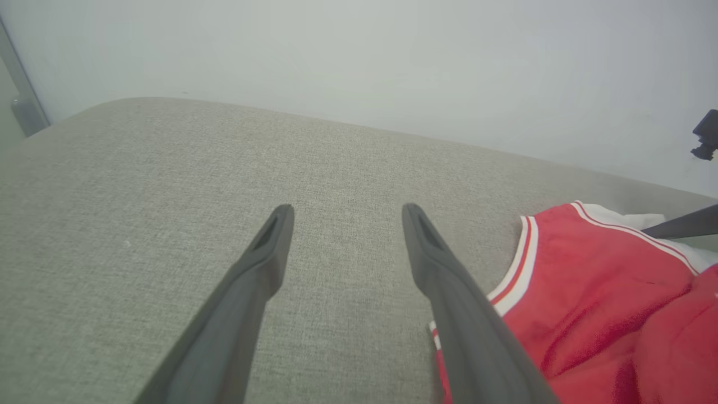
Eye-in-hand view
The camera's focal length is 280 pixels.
Input: I want to know how far the spot at pixel 469,237 is from the camera. Measure in meters.
Output: About 0.221 metres.
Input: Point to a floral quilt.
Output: No floral quilt in view.
Input: Tell me the distance from the viewpoint to the spot at pixel 551,225. Measure in meters.
Output: About 0.235 metres.
Input: Does this frame include the garment? Write 1 for yes and 0 for no.
Output: 1
